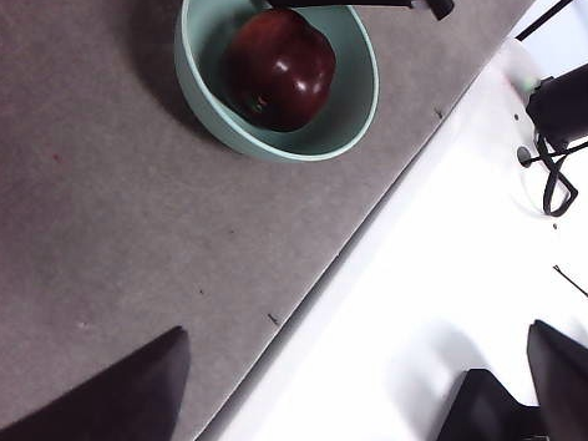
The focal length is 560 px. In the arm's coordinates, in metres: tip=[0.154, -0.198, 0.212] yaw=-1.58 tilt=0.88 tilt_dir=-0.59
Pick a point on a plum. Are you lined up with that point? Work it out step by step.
Plum: pixel (280, 66)
Going straight down, the gripper lands at: (139, 378)
Error right in the image: about 0.040 m
Error up in the image: about 0.159 m
Image right, in the arm's axes = (cos(yaw), sin(yaw)) = (cos(-1.58), sin(-1.58)) = (-0.009, -1.000)
Image up, in the arm's axes = (-sin(yaw), cos(yaw)) = (1.000, -0.009)
Move = error right * image right + error up * image up = 0.040 * (-0.009, -1.000) + 0.159 * (1.000, -0.009) = (0.159, -0.041) m
Target = tip + move = (0.154, -0.198) + (0.159, -0.041) = (0.313, -0.239) m
Distance to move = sqrt(0.159^2 + (-0.041)^2) = 0.164 m
Lined up (within 0.02 m)? 0.164 >= 0.02, so no
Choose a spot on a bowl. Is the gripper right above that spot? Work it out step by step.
Bowl: pixel (198, 85)
Going straight down, the gripper lands at: (139, 378)
Error right in the image: about -0.004 m
Error up in the image: about 0.131 m
Image right, in the arm's axes = (cos(yaw), sin(yaw)) = (cos(-1.58), sin(-1.58)) = (-0.009, -1.000)
Image up, in the arm's axes = (-sin(yaw), cos(yaw)) = (1.000, -0.009)
Move = error right * image right + error up * image up = -0.004 * (-0.009, -1.000) + 0.131 * (1.000, -0.009) = (0.131, 0.003) m
Target = tip + move = (0.154, -0.198) + (0.131, 0.003) = (0.285, -0.195) m
Distance to move = sqrt(0.131^2 + 0.003^2) = 0.131 m
Lined up (within 0.02 m)? 0.131 >= 0.02, so no
